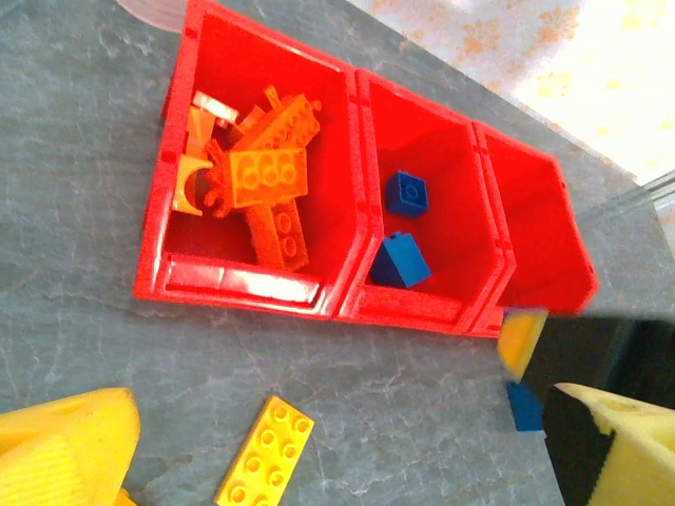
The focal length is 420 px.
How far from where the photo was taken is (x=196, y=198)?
28.4cm

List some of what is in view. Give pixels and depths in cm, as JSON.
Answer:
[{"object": "orange legos", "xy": [264, 174], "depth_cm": 26.1}, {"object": "flat yellow lego", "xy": [266, 455], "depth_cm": 23.8}]

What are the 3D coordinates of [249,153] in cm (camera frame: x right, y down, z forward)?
(-4.9, -6.0, 24.7)

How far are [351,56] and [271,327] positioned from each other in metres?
0.318

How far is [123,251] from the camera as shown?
0.251 metres

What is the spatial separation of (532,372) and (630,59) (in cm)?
57.7

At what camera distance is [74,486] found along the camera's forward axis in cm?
7.5

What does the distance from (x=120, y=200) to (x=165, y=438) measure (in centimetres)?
14.6

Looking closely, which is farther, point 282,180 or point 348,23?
point 348,23

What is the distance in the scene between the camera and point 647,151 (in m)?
0.703

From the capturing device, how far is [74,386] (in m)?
0.213

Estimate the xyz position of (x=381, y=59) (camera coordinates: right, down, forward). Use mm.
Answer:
(56, -223, 472)

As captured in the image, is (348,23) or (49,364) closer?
(49,364)

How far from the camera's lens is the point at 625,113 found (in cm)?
63.8

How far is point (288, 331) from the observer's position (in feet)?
0.934

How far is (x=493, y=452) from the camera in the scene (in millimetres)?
332

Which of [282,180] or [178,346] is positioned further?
[282,180]

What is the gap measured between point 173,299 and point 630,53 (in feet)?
2.151
